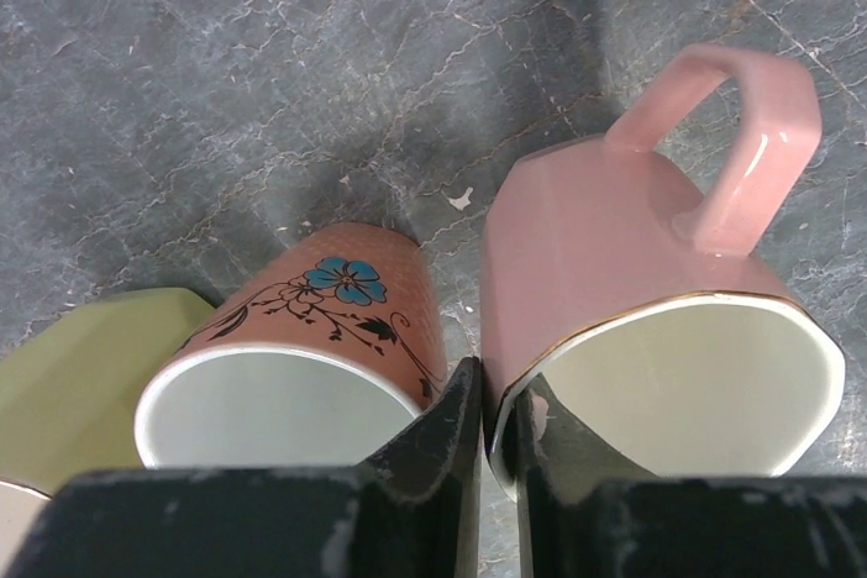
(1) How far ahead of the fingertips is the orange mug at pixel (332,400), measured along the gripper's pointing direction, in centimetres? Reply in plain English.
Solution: 1.2 cm.
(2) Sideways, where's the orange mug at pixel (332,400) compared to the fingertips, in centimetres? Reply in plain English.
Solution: Maybe 5.9 cm left.
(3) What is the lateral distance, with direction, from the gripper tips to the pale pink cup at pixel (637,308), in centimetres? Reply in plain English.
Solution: It's 2.6 cm right.
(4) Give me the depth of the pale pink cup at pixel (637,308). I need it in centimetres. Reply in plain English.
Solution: The pale pink cup at pixel (637,308) sits about 10.0 cm away.
